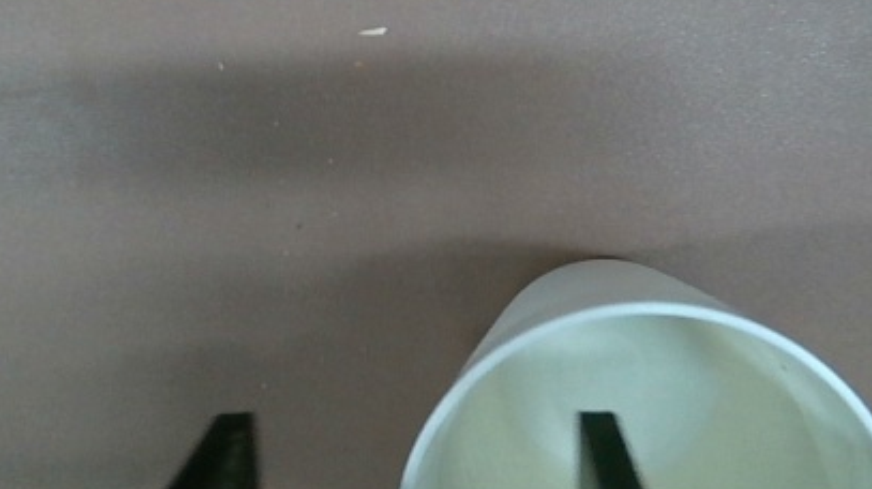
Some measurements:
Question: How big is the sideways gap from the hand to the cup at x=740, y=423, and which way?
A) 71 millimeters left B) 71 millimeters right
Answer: B

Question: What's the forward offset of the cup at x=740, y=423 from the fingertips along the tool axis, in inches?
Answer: 0.7 inches

